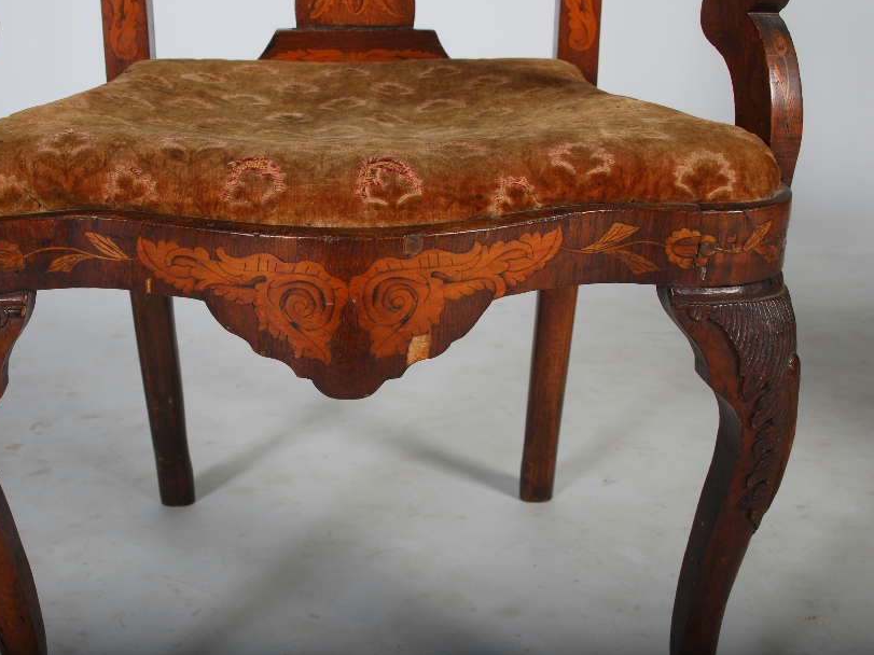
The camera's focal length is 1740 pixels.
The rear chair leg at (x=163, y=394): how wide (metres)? about 0.032 m
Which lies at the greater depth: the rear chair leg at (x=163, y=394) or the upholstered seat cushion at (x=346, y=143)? the rear chair leg
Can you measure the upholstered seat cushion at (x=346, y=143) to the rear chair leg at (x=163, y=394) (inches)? about 19.7 in
